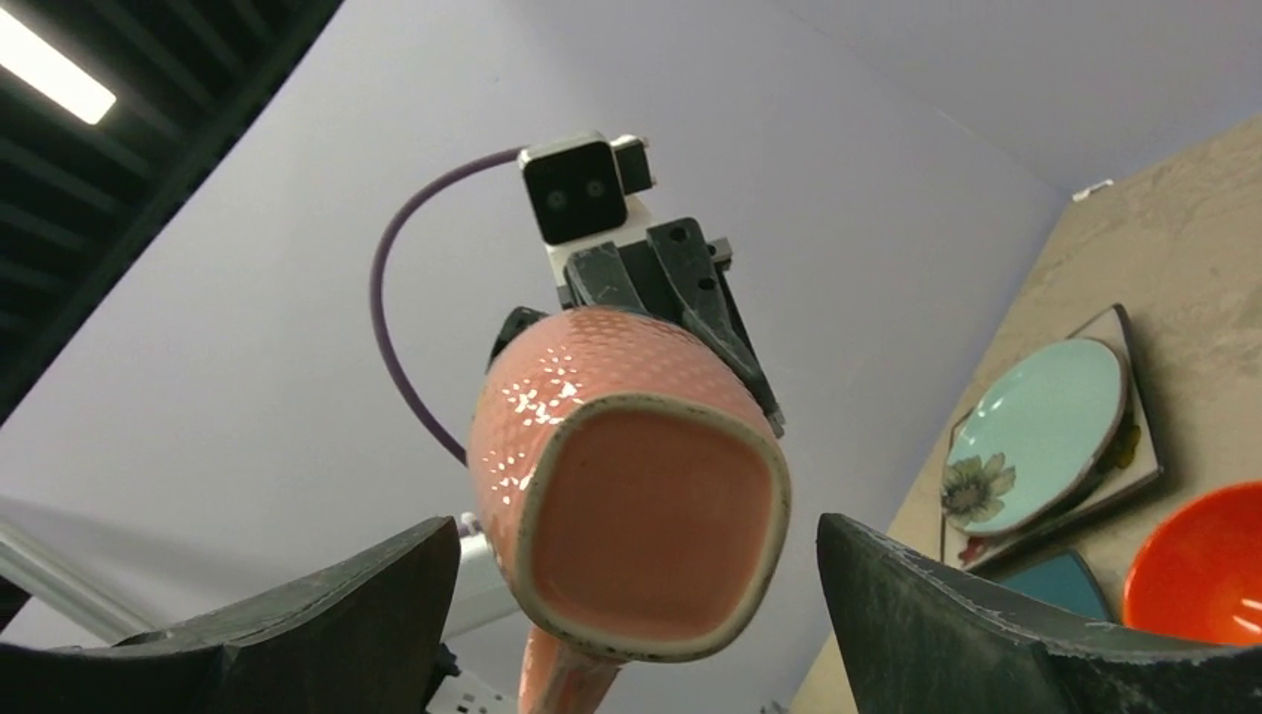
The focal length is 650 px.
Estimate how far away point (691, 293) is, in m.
0.246
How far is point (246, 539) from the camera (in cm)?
73.3
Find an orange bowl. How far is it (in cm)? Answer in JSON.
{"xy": [1194, 580], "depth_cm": 33.5}
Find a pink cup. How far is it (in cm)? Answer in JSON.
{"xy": [628, 469], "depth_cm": 11.6}
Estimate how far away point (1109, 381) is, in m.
0.510
